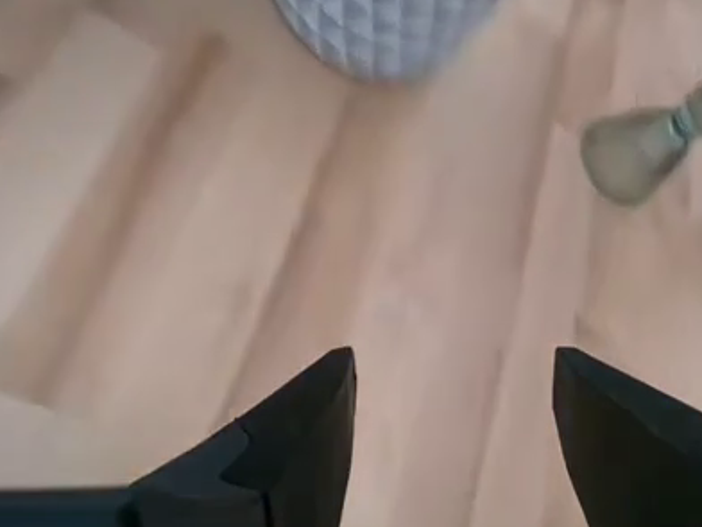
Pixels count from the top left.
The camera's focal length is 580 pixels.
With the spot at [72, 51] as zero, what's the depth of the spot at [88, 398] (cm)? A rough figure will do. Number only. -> -4
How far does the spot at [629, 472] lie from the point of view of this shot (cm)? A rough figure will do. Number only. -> 7
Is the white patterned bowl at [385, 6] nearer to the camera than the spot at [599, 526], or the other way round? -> spot at [599, 526]
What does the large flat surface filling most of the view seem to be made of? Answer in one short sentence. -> It seems to be made of light brown wood.
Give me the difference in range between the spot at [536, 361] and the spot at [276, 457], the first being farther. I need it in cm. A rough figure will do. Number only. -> 27
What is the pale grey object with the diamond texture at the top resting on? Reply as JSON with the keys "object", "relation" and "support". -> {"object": "pale grey diamond-textured object", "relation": "on", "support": "wooden surface"}
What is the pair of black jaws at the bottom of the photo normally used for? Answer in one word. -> Grasping
